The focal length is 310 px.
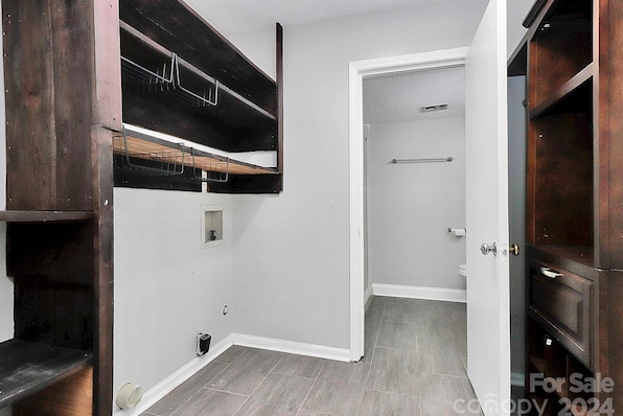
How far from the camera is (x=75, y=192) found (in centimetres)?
69

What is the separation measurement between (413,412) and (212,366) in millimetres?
1333

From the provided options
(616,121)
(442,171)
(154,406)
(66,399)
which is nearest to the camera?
(66,399)

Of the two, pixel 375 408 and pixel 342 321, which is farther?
pixel 342 321

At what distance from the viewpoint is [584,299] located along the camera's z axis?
938 millimetres

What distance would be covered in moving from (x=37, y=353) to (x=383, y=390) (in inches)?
69.4

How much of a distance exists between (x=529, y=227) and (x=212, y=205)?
6.26 ft

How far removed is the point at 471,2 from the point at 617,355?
2078 mm

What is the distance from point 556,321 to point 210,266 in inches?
77.6

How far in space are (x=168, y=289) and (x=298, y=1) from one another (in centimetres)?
202

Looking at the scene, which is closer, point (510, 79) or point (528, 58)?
point (528, 58)

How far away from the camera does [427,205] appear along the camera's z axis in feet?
13.0

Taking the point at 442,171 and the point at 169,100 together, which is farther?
the point at 442,171

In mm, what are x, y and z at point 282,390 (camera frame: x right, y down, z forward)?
(-177, 1113, 1854)

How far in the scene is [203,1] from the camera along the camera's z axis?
6.56ft

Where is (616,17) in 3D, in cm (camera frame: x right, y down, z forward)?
(82, -52, 86)

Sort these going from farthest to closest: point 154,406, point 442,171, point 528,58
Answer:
point 442,171 → point 154,406 → point 528,58

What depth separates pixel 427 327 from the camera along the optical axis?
9.47ft

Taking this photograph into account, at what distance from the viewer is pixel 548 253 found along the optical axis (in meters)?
1.22

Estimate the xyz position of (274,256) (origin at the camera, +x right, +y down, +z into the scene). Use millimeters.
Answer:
(-296, 385, 2416)

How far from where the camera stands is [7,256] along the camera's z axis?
29.9 inches

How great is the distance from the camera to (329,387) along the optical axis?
1893 mm

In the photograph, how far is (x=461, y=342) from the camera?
2561 mm
